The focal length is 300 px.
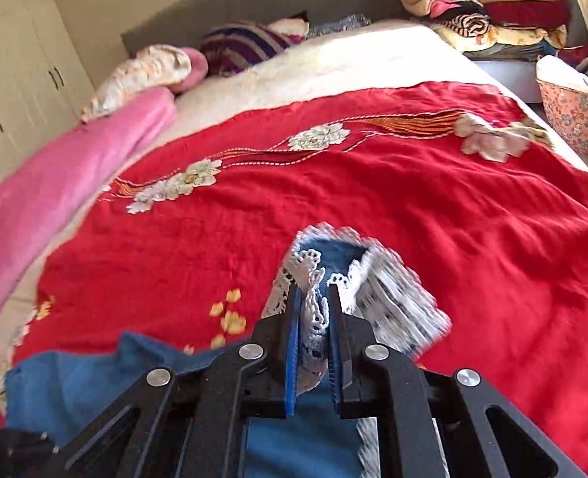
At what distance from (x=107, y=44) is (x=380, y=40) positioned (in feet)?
8.17

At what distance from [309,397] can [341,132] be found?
13.73 inches

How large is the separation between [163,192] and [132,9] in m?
2.45

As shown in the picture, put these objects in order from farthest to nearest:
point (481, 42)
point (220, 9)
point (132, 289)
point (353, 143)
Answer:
point (220, 9), point (481, 42), point (353, 143), point (132, 289)

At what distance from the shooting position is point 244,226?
1.074 feet

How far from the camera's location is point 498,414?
51 millimetres

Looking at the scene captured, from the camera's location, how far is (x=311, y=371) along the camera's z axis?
112 mm

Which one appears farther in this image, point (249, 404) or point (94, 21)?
point (94, 21)

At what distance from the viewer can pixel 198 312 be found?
0.26m

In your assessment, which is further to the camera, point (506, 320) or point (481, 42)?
point (481, 42)

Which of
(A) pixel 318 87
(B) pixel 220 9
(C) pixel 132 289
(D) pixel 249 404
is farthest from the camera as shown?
(B) pixel 220 9

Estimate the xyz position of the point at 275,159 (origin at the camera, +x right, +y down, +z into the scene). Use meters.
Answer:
(-0.027, -0.110, 0.407)

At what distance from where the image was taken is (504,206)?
0.679 feet

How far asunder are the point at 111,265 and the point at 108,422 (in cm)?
37.5

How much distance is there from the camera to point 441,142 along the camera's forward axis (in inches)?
12.01

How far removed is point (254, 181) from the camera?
38.3cm

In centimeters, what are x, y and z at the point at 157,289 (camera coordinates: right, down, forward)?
(-15.0, 5.6, 30.0)

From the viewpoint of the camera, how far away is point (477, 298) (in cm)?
17.7

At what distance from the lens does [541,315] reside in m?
0.15

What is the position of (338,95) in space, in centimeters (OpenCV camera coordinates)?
(8.3, -27.4, 52.1)

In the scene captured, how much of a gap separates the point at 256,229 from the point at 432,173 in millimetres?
189

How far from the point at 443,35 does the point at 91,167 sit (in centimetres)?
150.5

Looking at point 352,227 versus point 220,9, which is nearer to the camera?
point 352,227
